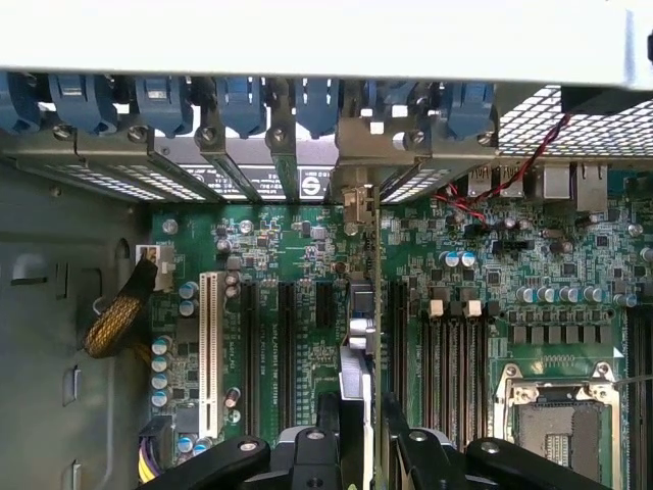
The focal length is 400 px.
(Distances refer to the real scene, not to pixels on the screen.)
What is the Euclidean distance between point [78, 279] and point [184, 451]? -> ~11 cm
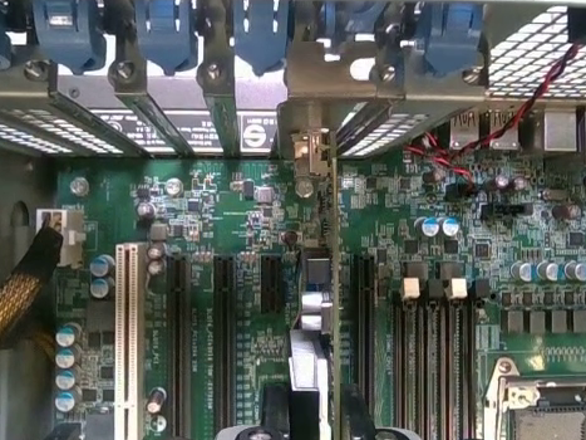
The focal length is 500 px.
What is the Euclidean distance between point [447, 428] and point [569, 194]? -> ~12 cm
